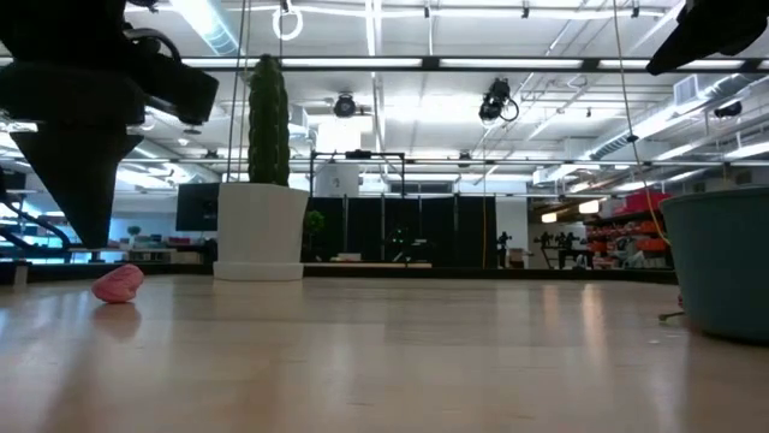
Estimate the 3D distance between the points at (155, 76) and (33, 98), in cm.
9.2
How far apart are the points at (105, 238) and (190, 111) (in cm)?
10.0
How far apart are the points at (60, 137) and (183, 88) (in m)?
0.084
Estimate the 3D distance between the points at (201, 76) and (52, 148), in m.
0.100
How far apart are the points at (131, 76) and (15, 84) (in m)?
0.045
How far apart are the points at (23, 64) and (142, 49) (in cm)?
9.4
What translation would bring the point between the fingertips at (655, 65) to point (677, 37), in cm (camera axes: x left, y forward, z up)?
-0.1, -2.3, 1.2
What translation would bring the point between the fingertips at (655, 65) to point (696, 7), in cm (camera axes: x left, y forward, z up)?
-0.7, -3.2, 2.9
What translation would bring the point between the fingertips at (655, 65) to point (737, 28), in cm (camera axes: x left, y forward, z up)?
-2.8, -4.2, 1.0
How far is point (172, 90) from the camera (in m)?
0.266
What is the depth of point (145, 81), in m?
0.256
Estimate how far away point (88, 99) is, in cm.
18.6
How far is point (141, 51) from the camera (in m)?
0.256
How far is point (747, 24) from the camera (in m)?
0.272
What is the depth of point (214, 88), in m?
0.283
